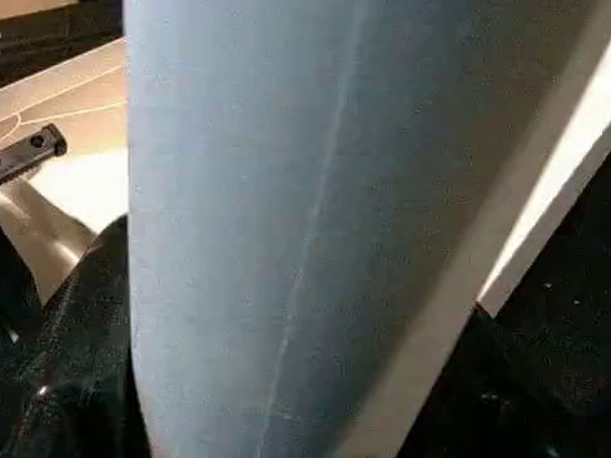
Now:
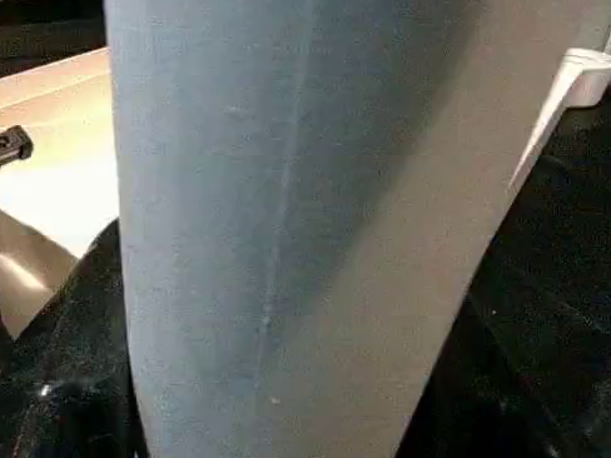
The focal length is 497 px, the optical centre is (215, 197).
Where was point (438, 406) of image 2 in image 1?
on the gripper
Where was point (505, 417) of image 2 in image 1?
on the gripper
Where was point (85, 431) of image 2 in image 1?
on the gripper
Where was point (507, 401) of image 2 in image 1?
on the gripper
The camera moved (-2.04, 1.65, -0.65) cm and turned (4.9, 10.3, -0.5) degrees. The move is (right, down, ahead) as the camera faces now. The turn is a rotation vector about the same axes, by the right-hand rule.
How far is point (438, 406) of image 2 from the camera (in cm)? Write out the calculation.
Match in image 1: it moves with the camera, so can't triangulate
Depth by eye ≈ 6.7 cm
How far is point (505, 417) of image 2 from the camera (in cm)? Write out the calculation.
Match in image 1: it moves with the camera, so can't triangulate
Depth by eye ≈ 6.1 cm
